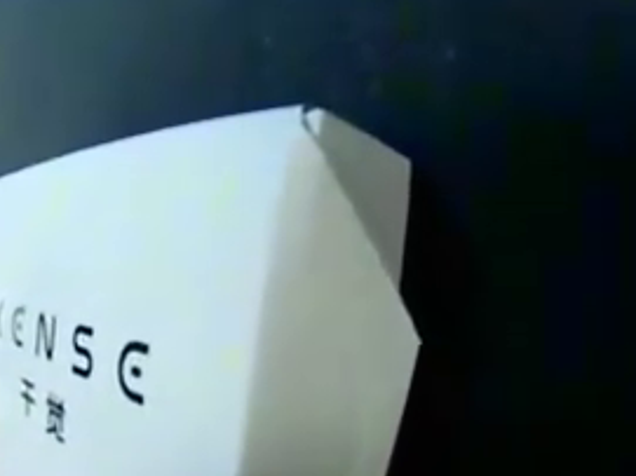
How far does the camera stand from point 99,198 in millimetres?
130

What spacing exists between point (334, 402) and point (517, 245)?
55 millimetres

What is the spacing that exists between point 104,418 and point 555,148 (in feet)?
0.44

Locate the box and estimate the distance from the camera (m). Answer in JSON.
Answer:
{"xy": [207, 282], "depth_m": 0.101}

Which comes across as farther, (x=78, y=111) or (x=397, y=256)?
(x=78, y=111)

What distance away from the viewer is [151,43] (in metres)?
0.20

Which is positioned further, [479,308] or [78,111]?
[78,111]

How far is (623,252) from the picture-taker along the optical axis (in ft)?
0.30

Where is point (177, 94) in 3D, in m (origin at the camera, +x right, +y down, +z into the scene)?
(-0.053, -0.058, 0.183)

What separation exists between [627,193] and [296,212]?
0.07 meters

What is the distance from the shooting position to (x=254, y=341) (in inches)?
3.64

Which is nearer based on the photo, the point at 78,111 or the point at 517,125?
the point at 517,125

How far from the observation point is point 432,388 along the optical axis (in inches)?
4.50

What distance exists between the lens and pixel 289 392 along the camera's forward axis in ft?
0.32

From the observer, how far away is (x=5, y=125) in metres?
0.30

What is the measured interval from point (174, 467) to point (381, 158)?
3.39 inches

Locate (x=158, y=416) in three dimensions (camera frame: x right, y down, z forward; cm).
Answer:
(-3.7, 4.1, 10.5)

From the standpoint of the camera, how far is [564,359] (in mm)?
97
